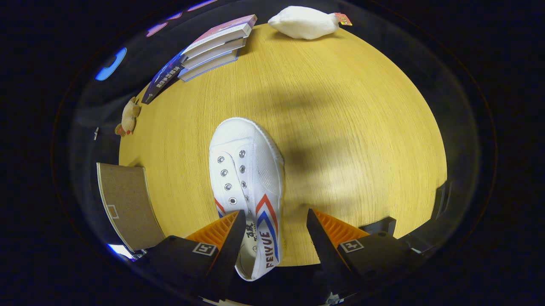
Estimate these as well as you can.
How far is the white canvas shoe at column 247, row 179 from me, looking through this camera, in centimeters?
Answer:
Around 14.1 centimeters
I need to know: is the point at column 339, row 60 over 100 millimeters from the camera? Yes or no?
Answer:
Yes
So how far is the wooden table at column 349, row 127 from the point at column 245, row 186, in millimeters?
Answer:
Around 155 millimeters
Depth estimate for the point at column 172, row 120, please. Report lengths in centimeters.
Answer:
Around 25.1 centimeters
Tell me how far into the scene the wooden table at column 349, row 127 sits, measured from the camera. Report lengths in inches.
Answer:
Around 6.5 inches
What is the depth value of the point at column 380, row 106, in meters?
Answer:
Around 0.153 meters
